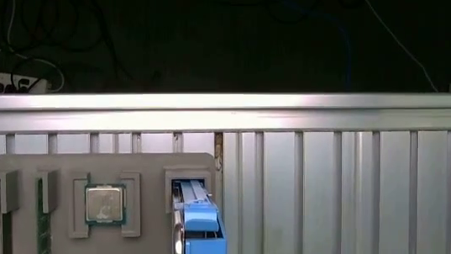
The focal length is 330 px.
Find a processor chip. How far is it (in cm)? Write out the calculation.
Position in the image: (104, 205)
Endpoints: (105, 184), (105, 224)
Apparent size = 224 − 184 = 40 px
Physical size ≈ 3.6 cm
Depth = focal length × physical size / apparent size = 330 × 3.6 / 40 = 29.7 cm
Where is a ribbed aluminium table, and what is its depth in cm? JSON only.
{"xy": [342, 210], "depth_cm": 33.0}
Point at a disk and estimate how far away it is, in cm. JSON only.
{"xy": [203, 253], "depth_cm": 16.3}
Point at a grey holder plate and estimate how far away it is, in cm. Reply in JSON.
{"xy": [30, 167], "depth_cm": 30.2}
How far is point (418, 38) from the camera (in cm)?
118.5
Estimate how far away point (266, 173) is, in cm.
32.4
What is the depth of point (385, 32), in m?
1.18
